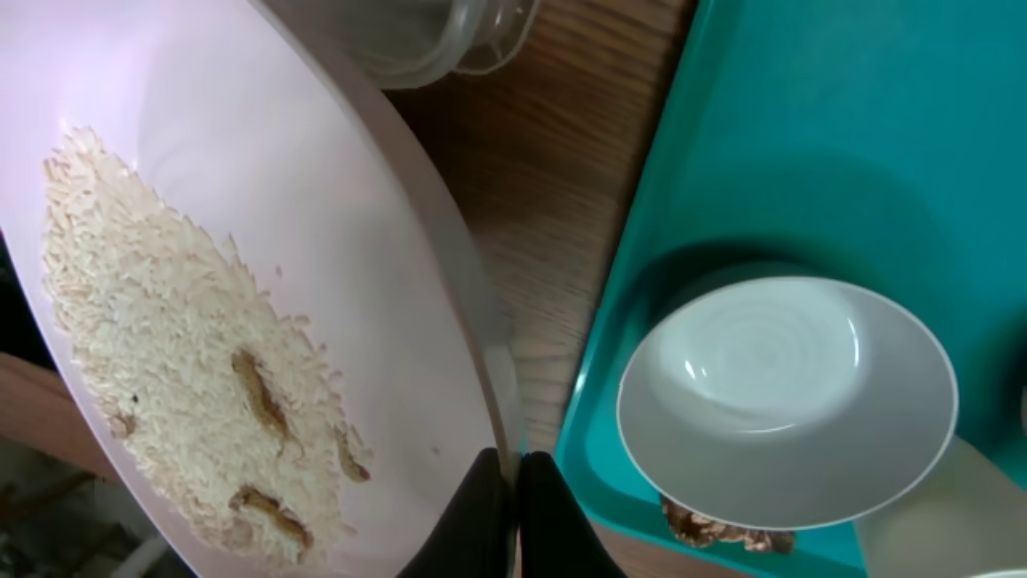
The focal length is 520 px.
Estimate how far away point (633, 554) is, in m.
0.31
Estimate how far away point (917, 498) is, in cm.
20.5
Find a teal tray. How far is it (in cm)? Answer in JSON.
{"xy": [836, 166], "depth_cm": 20.2}
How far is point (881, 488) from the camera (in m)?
0.21
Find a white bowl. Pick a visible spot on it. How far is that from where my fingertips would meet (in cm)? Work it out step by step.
Where the fingertips would meet: at (510, 475), depth: about 9.5 cm
White bowl: at (787, 402), depth: about 24.3 cm
Forward = object depth - fingertip depth = 24.3 - 9.5 = 14.8 cm
Right of the fingertips: about 12.8 cm
Down from the fingertips: about 1.8 cm
Distance = sqrt(forward^2 + right^2 + down^2) = sqrt(14.8^2 + 12.8^2 + 1.8^2) = 19.6 cm
